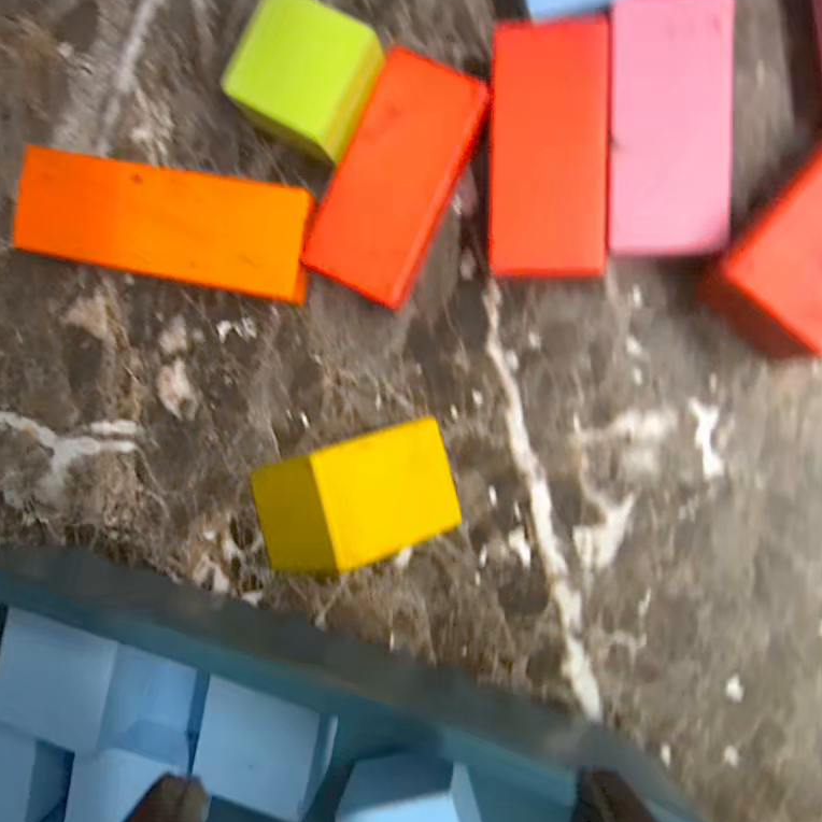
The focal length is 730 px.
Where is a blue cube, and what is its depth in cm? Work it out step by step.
Location: (267, 741)
Endpoints: (199, 731), (323, 774)
Size in the image = sqrt((323 - 199)^2 + (774 - 731)^2) = 131 px
Physical size ≈ 3.3 cm
Distance from the camera = focal length * physical size / size in the image = 730 * 3.3 / 131 = 18.4 cm
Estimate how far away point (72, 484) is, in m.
0.23
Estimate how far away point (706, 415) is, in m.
0.19
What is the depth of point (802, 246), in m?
0.16
